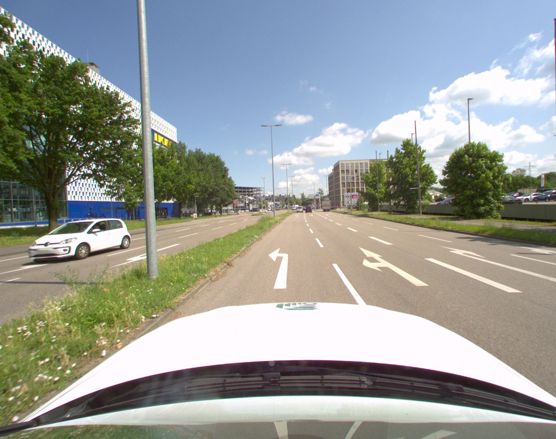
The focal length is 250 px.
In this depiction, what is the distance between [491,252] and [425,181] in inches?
1103

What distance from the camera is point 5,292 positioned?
5726 mm

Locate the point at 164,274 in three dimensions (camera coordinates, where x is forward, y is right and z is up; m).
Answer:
(5.14, -2.21, -1.06)

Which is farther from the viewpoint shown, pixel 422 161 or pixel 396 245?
pixel 422 161

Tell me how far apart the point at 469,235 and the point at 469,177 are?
10506 mm

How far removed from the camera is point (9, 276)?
7.61m

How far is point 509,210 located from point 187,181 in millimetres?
45031

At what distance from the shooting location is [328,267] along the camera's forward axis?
6.60m

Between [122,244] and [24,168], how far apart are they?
1450cm

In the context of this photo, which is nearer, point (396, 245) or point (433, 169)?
point (396, 245)

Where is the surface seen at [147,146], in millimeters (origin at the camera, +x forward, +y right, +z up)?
(5031, -2539, 1422)

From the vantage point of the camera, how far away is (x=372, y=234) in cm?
1439

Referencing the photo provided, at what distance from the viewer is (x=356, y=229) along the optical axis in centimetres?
1810

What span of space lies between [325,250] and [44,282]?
7871 mm

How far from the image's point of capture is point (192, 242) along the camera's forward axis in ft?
43.2

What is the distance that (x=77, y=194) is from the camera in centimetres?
4477

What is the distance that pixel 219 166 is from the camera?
249 ft

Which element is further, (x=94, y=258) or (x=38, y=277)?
(x=94, y=258)

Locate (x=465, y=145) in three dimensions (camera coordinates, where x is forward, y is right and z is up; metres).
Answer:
(21.28, 16.80, 6.55)

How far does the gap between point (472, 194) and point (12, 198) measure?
63023mm

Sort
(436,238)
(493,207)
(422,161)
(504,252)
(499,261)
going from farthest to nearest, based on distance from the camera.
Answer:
1. (422,161)
2. (493,207)
3. (436,238)
4. (504,252)
5. (499,261)

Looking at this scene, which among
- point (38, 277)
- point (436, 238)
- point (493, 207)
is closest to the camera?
point (38, 277)

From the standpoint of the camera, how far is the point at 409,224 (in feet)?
68.9
